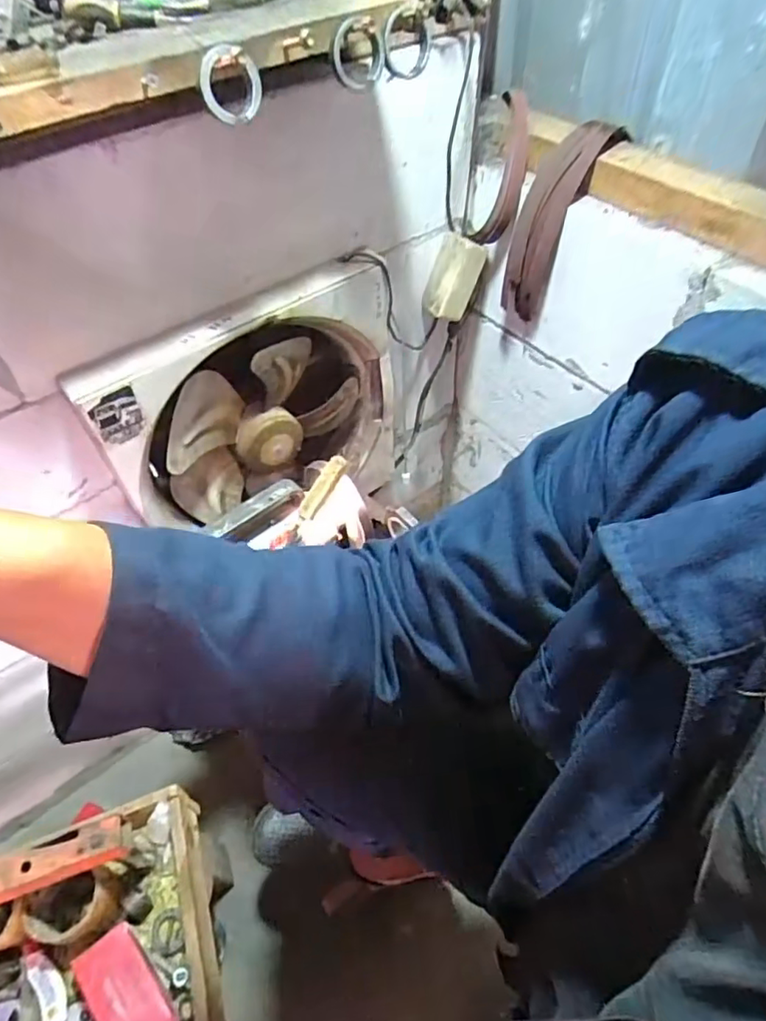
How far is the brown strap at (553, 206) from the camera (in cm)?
74.5
